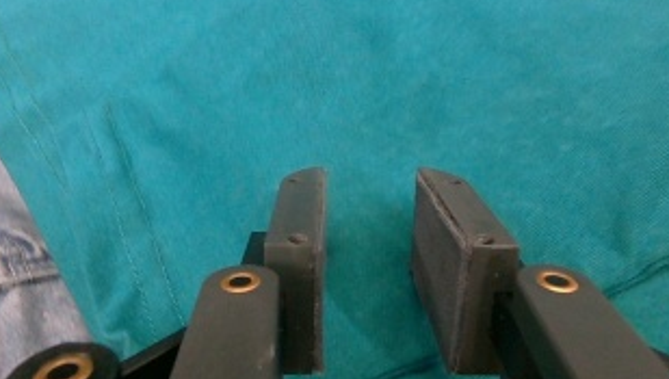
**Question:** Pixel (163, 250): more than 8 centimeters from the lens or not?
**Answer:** Yes

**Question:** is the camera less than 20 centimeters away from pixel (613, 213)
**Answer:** Yes

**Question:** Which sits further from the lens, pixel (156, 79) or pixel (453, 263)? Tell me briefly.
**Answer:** Pixel (156, 79) is deeper.

